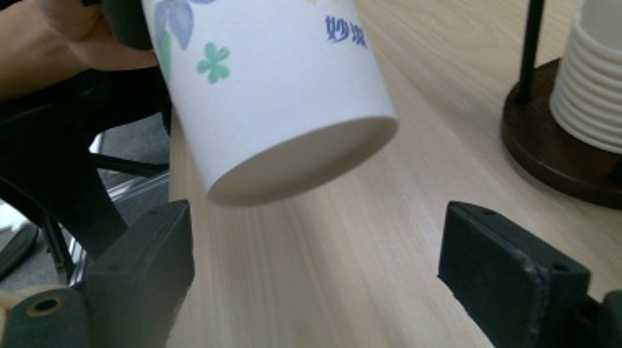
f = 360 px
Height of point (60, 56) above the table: 0.083 m.
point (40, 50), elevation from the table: 0.092 m.
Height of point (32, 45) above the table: 0.097 m.
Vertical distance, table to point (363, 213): 0.000 m.
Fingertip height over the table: 0.075 m.
